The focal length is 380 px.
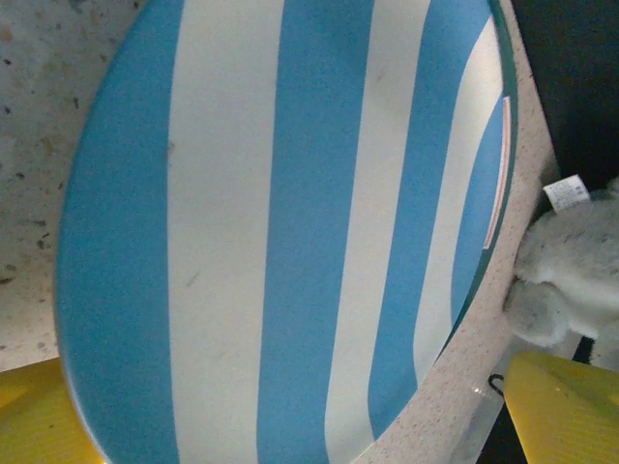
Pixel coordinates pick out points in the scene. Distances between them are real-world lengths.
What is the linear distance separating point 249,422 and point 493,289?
266mm

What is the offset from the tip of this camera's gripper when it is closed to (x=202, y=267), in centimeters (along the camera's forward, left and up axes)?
(1.6, 3.2, 2.4)

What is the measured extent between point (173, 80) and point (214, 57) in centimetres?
1.3

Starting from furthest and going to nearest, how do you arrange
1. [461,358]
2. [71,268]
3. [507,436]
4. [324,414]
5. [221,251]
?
[507,436]
[461,358]
[324,414]
[221,251]
[71,268]

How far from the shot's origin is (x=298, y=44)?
0.372 feet

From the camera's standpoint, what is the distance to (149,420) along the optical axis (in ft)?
0.335

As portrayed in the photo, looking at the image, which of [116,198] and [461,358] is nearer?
[116,198]

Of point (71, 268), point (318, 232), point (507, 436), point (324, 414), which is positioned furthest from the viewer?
point (507, 436)

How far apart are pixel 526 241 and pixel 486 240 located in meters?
0.148

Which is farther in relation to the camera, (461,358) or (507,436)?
(507,436)

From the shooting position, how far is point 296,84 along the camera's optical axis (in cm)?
11.7

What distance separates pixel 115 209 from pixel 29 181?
0.025 meters

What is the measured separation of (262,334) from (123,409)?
48 millimetres

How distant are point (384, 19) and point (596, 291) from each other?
0.291 m

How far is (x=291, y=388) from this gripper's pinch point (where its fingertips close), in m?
0.060

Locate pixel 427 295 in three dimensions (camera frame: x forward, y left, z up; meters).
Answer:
(0.195, -0.061, -0.033)

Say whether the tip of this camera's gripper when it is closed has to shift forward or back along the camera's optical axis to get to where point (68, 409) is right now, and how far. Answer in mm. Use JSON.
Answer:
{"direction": "back", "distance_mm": 20}

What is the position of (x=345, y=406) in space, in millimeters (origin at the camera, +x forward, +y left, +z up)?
(172, -17, -80)

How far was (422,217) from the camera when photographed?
0.572ft

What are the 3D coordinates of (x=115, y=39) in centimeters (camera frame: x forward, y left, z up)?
(9.5, 4.9, 4.9)

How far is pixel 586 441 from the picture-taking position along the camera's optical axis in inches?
2.61

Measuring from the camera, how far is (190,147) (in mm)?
99

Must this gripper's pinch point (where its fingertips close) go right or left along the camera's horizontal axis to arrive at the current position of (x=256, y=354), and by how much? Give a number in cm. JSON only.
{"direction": "left", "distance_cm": 2.0}

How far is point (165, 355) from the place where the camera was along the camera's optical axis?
104mm

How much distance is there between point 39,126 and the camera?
89 millimetres

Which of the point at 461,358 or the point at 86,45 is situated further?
the point at 461,358

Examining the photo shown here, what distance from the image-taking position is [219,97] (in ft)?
0.333
